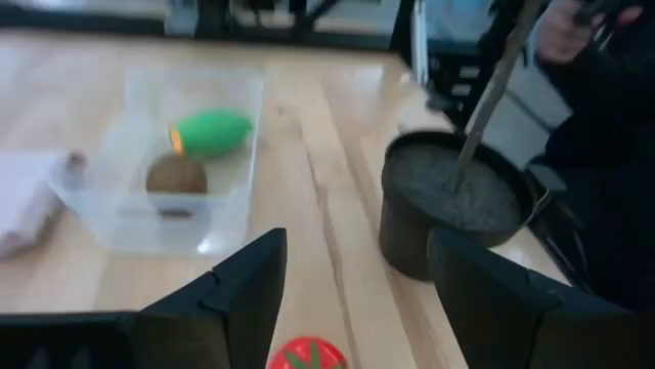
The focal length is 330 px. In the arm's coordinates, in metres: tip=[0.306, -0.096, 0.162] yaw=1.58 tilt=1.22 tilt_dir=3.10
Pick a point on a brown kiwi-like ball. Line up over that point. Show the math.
Brown kiwi-like ball: at (176, 175)
Going straight down, the gripper lands: below the picture
Gap right in the picture ≈ -0.131 m
Gap up in the picture ≈ 0.156 m
Picture right, in the arm's axes = (cos(yaw), sin(yaw)) = (cos(1.58), sin(1.58)) = (-0.009, 1.000)
Picture up, in the arm's axes = (-sin(yaw), cos(yaw)) = (-1.000, -0.009)
Move = gap right * picture right + gap up * picture up = -0.131 * (-0.009, 1.000) + 0.156 * (-1.000, -0.009) = (-0.155, -0.132) m
Goal = tip + move = (0.306, -0.096) + (-0.155, -0.132) = (0.151, -0.228) m
Length of the move = sqrt((-0.155)^2 + (-0.132)^2) = 0.204 m
Already lined up (within 0.02 m)? 0.204 >= 0.02, so no
